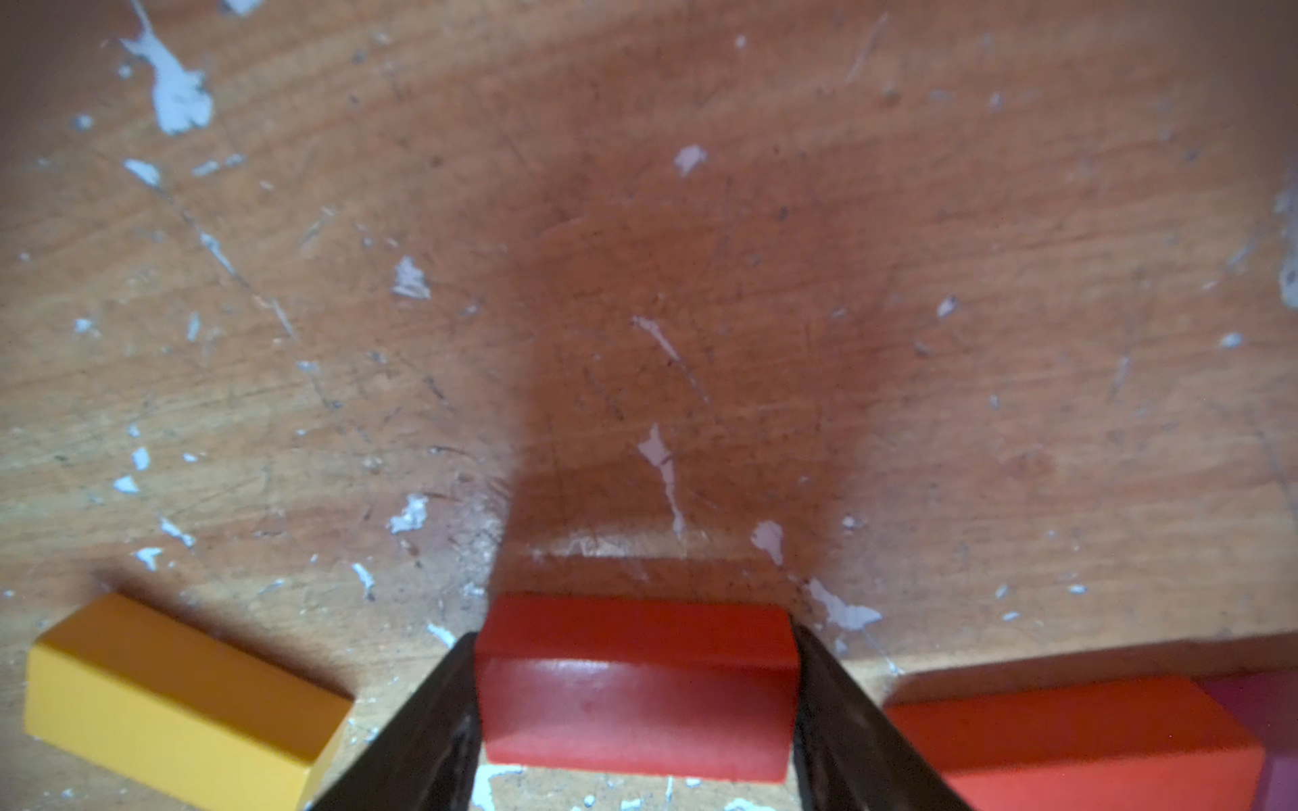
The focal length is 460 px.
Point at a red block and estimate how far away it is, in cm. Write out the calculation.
Position in the image: (615, 685)
Opposite edges: (476, 680), (797, 695)
Apparent size = sqrt((797 - 476)^2 + (695 - 680)^2) = 321 px
Real size ≈ 5.9 cm
Depth = focal length * real size / apparent size = 460 * 5.9 / 321 = 8.5 cm
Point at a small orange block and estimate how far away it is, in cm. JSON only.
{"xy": [146, 697], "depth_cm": 9.5}
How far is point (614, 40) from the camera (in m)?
0.07
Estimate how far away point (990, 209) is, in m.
0.07
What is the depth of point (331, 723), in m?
0.10
